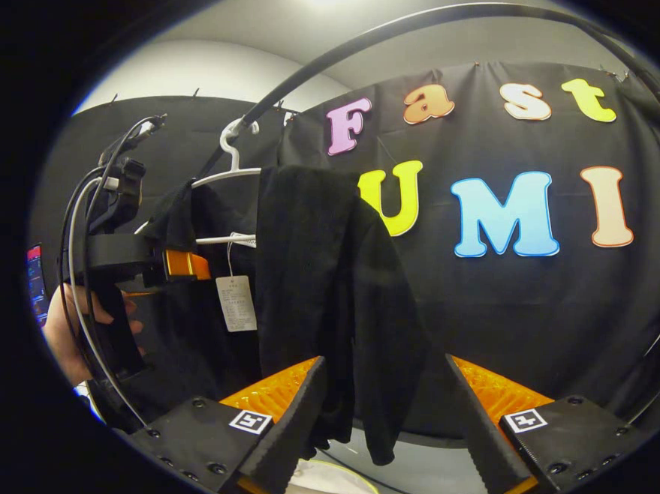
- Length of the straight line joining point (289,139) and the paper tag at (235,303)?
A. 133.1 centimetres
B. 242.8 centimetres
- A.
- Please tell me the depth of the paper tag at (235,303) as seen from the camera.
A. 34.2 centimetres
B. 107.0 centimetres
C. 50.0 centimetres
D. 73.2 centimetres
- A.
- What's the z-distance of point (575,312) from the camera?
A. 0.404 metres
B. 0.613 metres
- A.
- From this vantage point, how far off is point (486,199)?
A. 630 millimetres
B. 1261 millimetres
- A.
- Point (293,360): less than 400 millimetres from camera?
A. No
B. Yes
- B.
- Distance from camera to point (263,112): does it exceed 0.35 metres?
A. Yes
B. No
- B.
